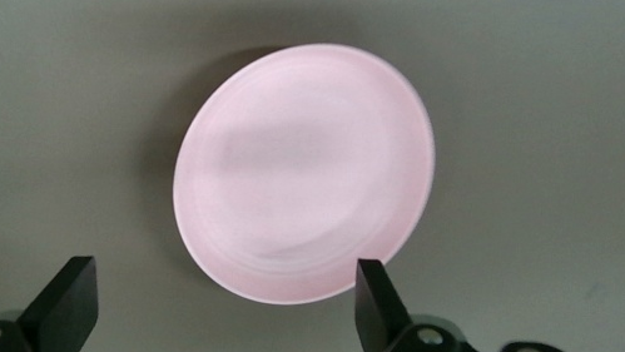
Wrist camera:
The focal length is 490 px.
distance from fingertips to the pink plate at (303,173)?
21.3 cm
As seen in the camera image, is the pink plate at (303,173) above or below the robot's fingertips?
above
